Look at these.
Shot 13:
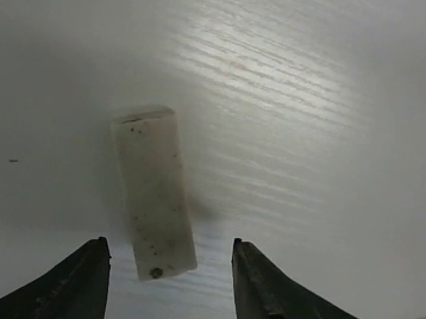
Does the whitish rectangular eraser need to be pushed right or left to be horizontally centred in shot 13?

right

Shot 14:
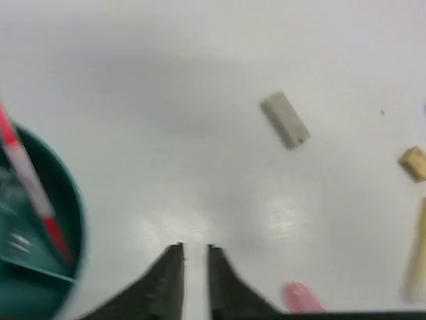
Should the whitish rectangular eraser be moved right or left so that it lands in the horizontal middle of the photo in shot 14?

left

